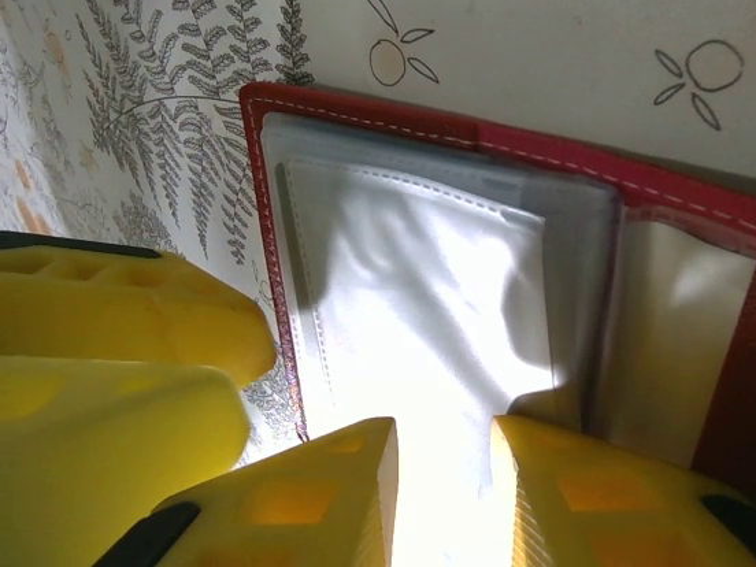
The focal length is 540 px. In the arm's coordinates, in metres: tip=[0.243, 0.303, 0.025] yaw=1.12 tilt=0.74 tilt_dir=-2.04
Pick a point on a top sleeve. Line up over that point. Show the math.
Top sleeve: pixel (411, 307)
Spot straight below the gripper: (471, 422)
Offset right in the picture ≈ -0.013 m
Offset up in the picture ≈ 0.019 m
Picture right, in the arm's axes = (cos(yaw), sin(yaw)) = (cos(1.12), sin(1.12)) = (0.436, 0.900)
Picture up, in the arm's axes = (-sin(yaw), cos(yaw)) = (-0.900, 0.436)
Move = offset right · picture right + offset up · picture up = -0.013 · (0.436, 0.900) + 0.019 · (-0.900, 0.436) = (-0.023, -0.003) m
Goal = tip + move = (0.243, 0.303) + (-0.023, -0.003) = (0.220, 0.300) m
Distance to move = √((-0.023)² + (-0.003)²) = 0.023 m
Lined up to begin with (within 0.02 m)? 0.023 ≥ 0.02, so no
